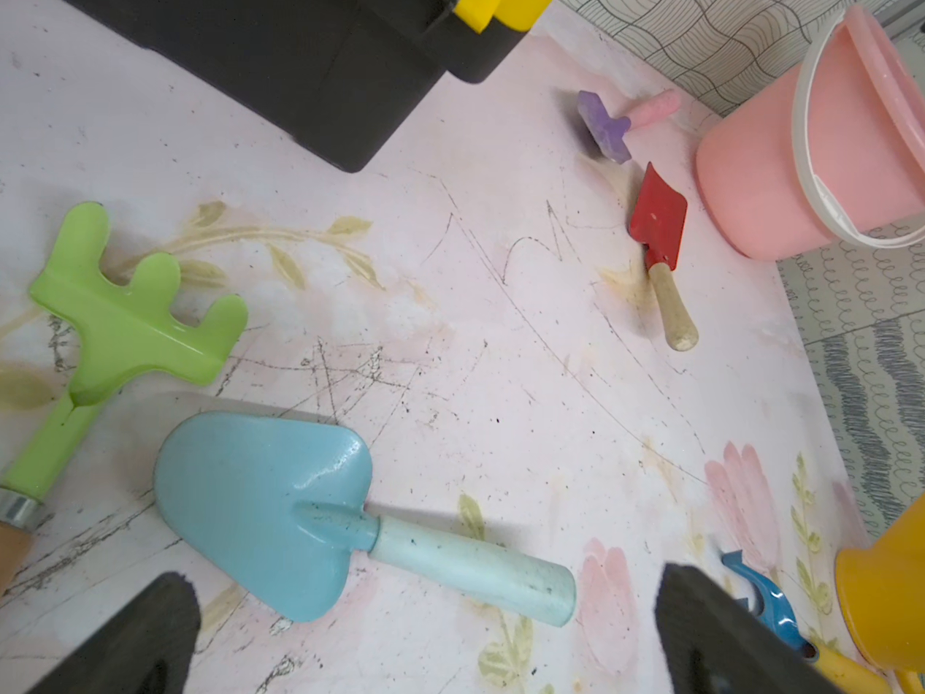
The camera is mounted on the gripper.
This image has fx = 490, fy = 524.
Which way and how far, horizontally and vertically, to line the fingers up with the green rake seen at column 131, row 316?
a: right: 12cm, up: 0cm
b: left: 12cm, up: 0cm
Answer:
b
Tell me the distance from the camera to the green rake seen at column 131, row 316.
a: 19cm
b: 41cm
c: 9cm
Answer:
a
